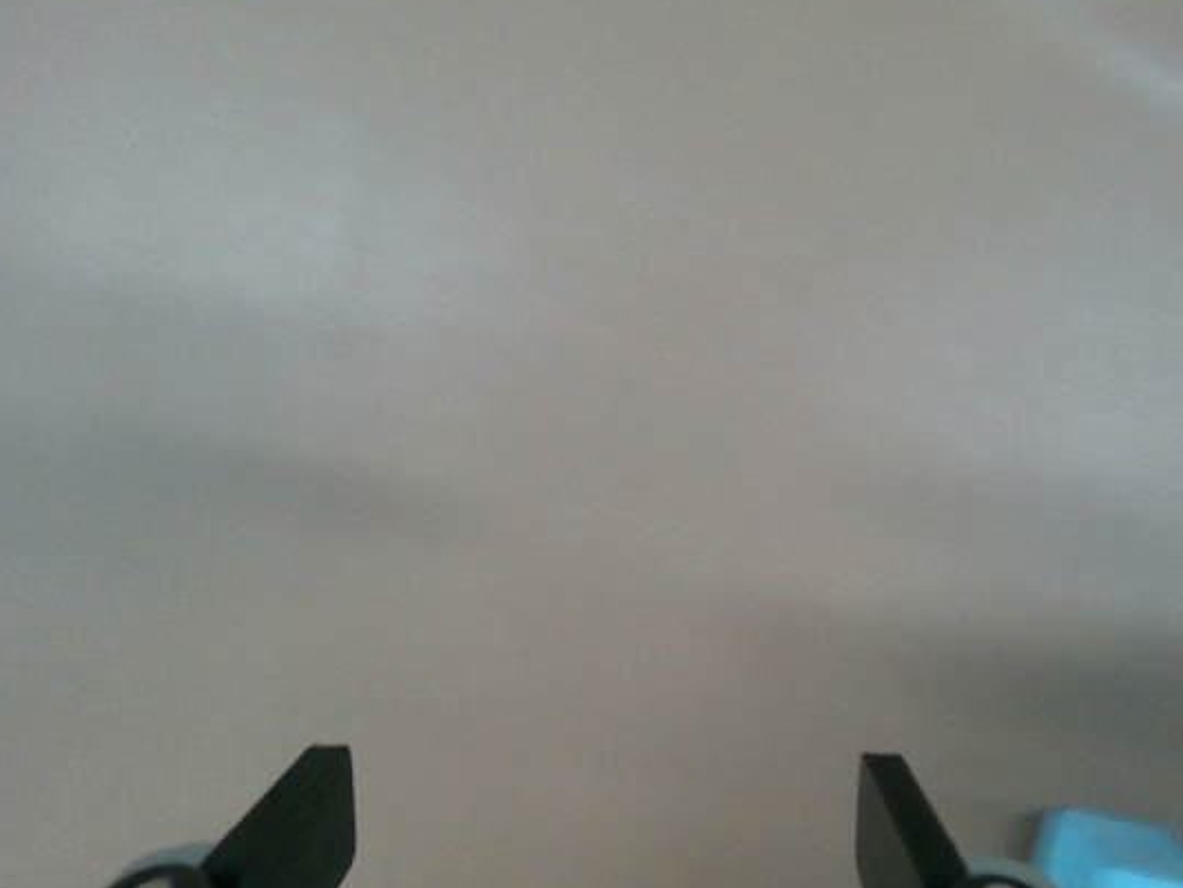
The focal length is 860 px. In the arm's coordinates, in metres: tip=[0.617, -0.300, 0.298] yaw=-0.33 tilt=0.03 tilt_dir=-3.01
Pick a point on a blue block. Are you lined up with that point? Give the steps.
Blue block: at (1130, 871)
Spot straight below the gripper: (655, 538)
Error right in the image: about 0.224 m
Error up in the image: about -0.152 m
Image right, in the arm's axes = (cos(yaw), sin(yaw)) = (cos(-0.33), sin(-0.33)) = (0.946, -0.324)
Image up, in the arm's axes = (-sin(yaw), cos(yaw)) = (0.324, 0.946)
Move = error right * image right + error up * image up = 0.224 * (0.946, -0.324) + (-0.152) * (0.324, 0.946) = (0.163, -0.216) m
New position = tip + move = (0.617, -0.300) + (0.163, -0.216) = (0.780, -0.516) m
Distance to move = sqrt(0.163^2 + (-0.216)^2) = 0.271 m
Lined up (within 0.02 m)? 0.271 >= 0.02, so no
